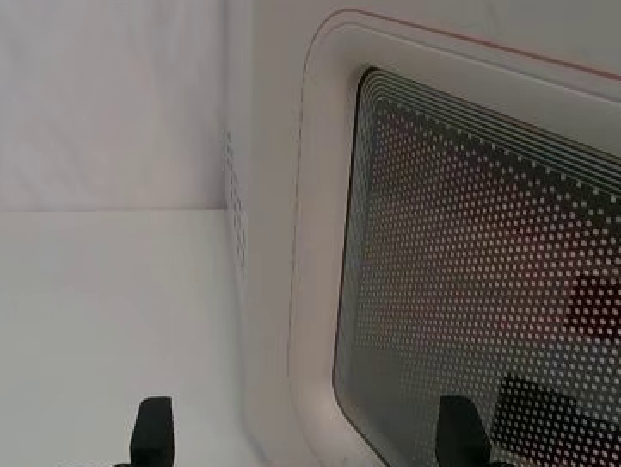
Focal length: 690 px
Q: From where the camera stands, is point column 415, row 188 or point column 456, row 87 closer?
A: point column 456, row 87
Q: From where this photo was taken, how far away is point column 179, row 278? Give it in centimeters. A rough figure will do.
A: 48
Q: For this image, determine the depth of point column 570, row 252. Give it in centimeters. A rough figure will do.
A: 16
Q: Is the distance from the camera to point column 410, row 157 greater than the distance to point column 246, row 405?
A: No
